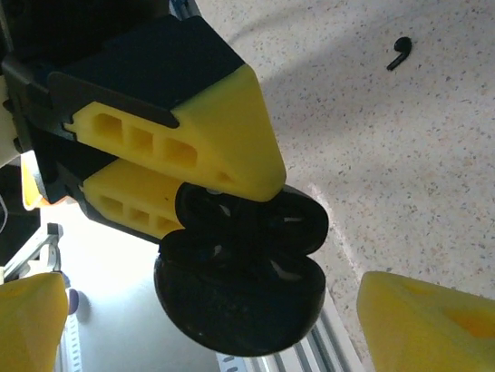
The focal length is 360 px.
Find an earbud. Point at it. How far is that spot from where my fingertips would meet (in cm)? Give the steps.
Where the fingertips would meet: pixel (211, 289), depth: about 9.3 cm
Earbud: pixel (402, 52), depth: about 33.7 cm
Forward = object depth - fingertip depth = 33.7 - 9.3 = 24.4 cm
Right of the fingertips: about 18.6 cm
Down from the fingertips: about -13.6 cm
Distance = sqrt(forward^2 + right^2 + down^2) = sqrt(24.4^2 + 18.6^2 + (-13.6)^2) = 33.6 cm
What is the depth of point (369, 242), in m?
0.330
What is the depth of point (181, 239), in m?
0.107
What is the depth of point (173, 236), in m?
0.108
